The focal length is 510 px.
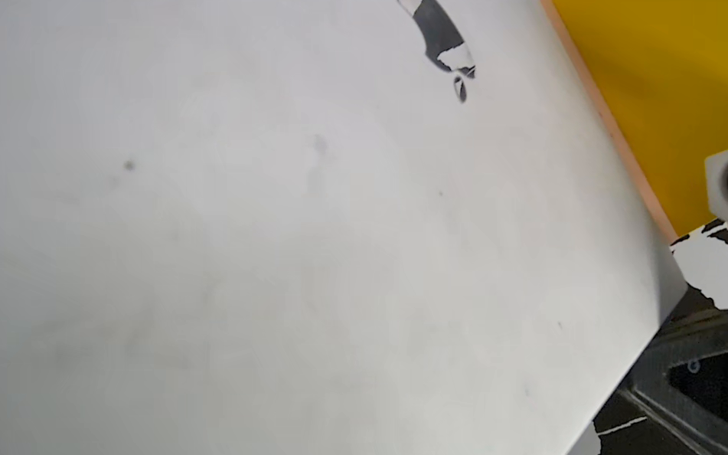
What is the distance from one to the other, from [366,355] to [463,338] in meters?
0.02

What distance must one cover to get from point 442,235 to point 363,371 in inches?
1.41

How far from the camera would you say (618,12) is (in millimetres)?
348

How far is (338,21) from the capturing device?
0.11 m

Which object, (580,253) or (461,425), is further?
(580,253)

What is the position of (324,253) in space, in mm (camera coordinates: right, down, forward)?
(-5, 4, 80)

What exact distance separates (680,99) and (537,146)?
0.23 meters

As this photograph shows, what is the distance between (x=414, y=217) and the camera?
0.10m

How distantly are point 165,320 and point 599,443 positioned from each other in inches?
32.82

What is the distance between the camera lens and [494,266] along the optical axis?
111 mm

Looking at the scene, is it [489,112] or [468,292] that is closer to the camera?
[468,292]

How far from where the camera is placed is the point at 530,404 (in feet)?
0.32

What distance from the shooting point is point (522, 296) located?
0.371 feet

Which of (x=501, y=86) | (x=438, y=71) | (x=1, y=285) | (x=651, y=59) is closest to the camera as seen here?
(x=1, y=285)

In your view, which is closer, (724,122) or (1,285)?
(1,285)

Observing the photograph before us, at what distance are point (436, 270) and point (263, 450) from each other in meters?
0.04

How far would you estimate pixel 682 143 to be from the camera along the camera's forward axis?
1.062 ft

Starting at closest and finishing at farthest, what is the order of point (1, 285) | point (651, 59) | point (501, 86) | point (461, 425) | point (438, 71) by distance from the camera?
point (1, 285)
point (461, 425)
point (438, 71)
point (501, 86)
point (651, 59)

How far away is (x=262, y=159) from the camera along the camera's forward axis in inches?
3.15

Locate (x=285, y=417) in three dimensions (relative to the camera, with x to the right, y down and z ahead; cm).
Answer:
(-0.9, 2.3, 6.6)

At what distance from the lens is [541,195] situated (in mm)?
147

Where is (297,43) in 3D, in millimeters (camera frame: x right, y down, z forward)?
(-11, -31, 100)
